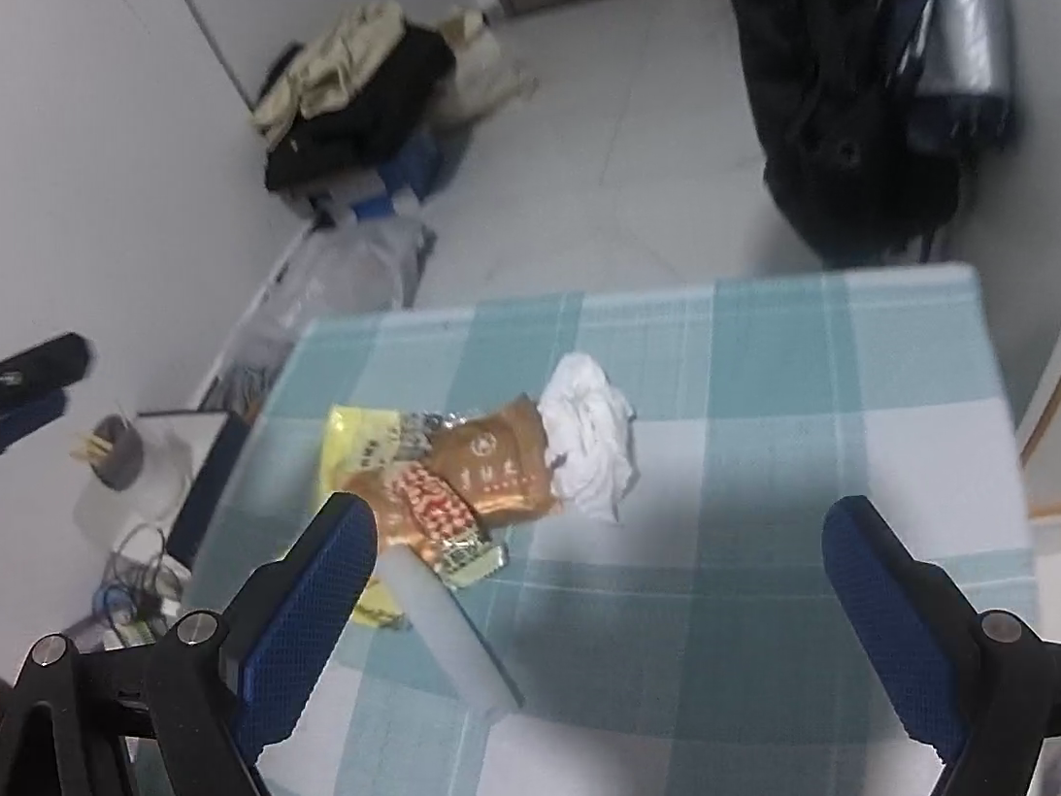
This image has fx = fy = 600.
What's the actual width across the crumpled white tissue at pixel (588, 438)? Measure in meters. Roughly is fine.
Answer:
0.04 meters.
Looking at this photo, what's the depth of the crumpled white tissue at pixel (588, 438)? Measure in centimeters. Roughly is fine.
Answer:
27 centimeters.
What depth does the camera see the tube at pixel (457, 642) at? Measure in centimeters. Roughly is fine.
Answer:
22 centimeters.
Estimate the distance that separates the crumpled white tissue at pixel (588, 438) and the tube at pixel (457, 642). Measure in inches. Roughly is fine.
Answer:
4 inches.
